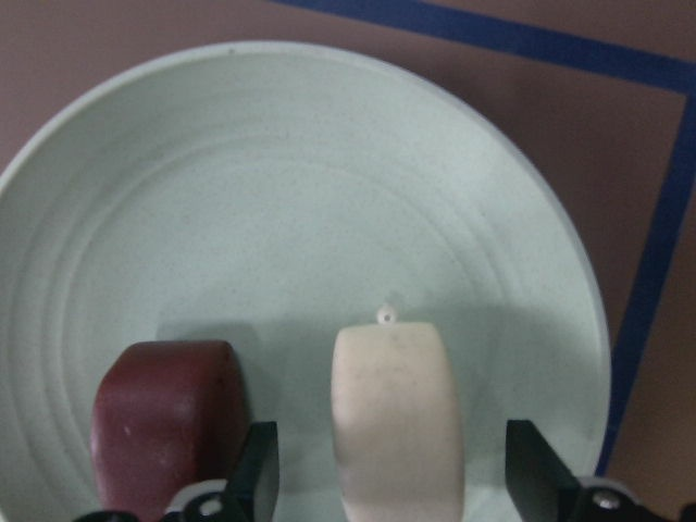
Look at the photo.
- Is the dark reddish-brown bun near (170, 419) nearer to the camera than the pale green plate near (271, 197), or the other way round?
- The dark reddish-brown bun.
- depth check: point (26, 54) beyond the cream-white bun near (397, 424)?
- Yep.
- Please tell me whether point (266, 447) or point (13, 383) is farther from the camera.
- Point (13, 383).
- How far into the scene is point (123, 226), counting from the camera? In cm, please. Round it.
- 16 centimeters.
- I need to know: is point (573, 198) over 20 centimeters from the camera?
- Nope.
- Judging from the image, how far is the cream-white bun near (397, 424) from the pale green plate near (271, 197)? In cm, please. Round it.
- 8 centimeters.
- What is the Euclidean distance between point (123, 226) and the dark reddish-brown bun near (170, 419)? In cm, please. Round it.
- 7 centimeters.
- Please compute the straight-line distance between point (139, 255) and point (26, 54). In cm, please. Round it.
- 8 centimeters.
